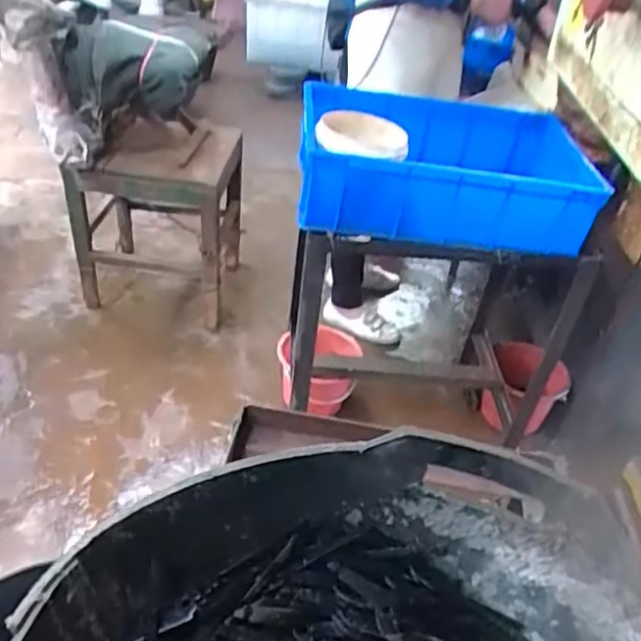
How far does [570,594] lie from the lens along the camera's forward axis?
473 mm

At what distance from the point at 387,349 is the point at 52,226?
1369 millimetres

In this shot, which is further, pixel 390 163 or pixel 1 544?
pixel 1 544

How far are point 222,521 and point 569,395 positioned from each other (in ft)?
4.680

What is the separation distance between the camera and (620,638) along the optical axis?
0.454 m

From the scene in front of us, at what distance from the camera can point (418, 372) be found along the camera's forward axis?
1721 mm

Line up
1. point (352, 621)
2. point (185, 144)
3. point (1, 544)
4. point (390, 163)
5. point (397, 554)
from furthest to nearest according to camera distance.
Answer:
point (185, 144) → point (1, 544) → point (390, 163) → point (397, 554) → point (352, 621)

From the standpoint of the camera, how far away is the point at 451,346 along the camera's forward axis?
84.37 inches

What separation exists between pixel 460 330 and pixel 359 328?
384mm

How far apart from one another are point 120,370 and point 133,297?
11.87 inches

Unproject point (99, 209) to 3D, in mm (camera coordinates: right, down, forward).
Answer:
(-665, -335, 1991)

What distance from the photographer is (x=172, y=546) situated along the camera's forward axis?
1.507 feet

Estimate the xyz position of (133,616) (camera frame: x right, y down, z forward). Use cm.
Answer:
(-12.6, 20.0, 44.8)

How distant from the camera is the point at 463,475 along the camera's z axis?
47.6 centimetres

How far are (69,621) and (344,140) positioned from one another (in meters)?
0.887

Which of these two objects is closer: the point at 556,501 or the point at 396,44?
the point at 556,501

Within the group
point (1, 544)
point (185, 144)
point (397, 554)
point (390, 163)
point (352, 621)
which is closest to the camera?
point (352, 621)

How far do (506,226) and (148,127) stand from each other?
1.078m

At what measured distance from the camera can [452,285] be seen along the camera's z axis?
2.252 m

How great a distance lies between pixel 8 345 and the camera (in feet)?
6.521

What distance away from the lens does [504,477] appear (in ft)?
1.527

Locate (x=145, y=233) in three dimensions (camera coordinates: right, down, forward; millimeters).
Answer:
(-616, -305, 2331)

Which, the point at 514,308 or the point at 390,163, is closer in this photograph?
the point at 390,163
